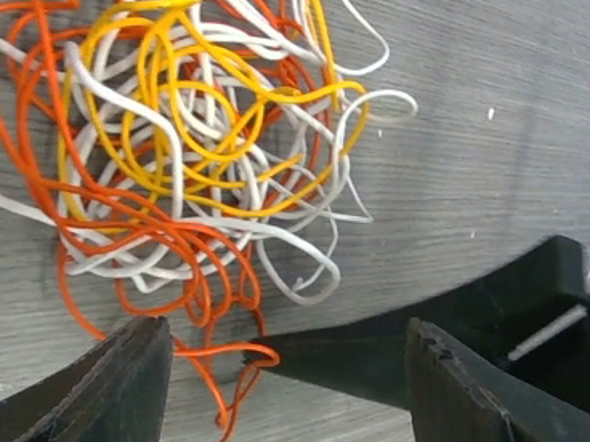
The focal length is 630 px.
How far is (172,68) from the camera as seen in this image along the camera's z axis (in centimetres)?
16.5

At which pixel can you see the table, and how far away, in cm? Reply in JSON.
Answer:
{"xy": [555, 44], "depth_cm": 33.9}

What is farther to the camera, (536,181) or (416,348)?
(536,181)

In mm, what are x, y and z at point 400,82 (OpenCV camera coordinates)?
(44, -58, 267)

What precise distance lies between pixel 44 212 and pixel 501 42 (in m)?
0.234

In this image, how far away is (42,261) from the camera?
18.5 cm

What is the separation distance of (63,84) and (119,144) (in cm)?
2.2

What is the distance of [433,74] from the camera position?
0.280m

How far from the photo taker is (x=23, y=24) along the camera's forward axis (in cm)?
16.6

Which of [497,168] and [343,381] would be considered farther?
[497,168]

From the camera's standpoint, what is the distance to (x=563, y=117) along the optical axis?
0.362 metres

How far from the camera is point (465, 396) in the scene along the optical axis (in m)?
0.097

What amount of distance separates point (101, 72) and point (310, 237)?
0.361ft

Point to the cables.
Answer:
(186, 125)

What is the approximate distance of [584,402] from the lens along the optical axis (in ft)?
0.549

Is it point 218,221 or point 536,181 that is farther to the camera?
point 536,181

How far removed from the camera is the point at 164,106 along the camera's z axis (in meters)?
0.172

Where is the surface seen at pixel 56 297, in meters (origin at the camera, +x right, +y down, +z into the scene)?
(-0.072, 0.023, 0.189)

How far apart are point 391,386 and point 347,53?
4.98 inches
